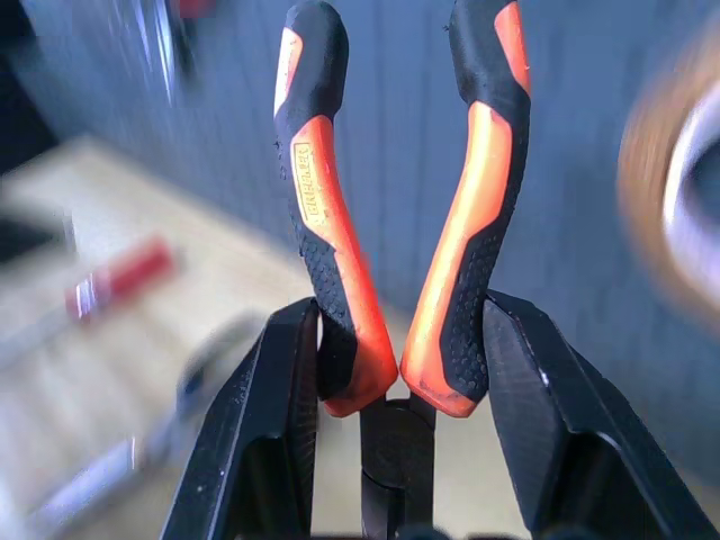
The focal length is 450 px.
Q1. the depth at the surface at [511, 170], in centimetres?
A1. 9 cm

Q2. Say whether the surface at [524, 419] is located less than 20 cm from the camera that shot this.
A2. yes

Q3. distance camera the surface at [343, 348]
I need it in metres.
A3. 0.09 m

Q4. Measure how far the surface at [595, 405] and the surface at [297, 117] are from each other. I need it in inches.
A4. 3 in

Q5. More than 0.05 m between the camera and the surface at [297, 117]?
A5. yes

